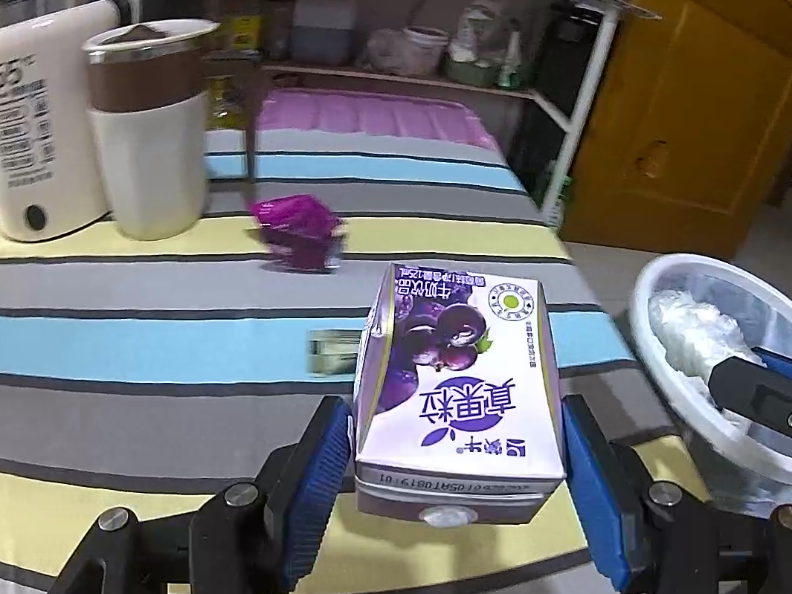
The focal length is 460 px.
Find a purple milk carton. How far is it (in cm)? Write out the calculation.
Position in the image: (457, 383)
Endpoints: (353, 394), (559, 394)
Size in the image = 559 − 353 = 206 px
Physical size ≈ 5.3 cm
Depth = focal length × physical size ÷ size in the image = 460 × 5.3 ÷ 206 = 11.8 cm
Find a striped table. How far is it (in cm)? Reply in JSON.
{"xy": [89, 360], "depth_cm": 18.0}
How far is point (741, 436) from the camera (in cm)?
22.5
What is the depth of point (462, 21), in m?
0.983
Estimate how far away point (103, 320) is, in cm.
20.2
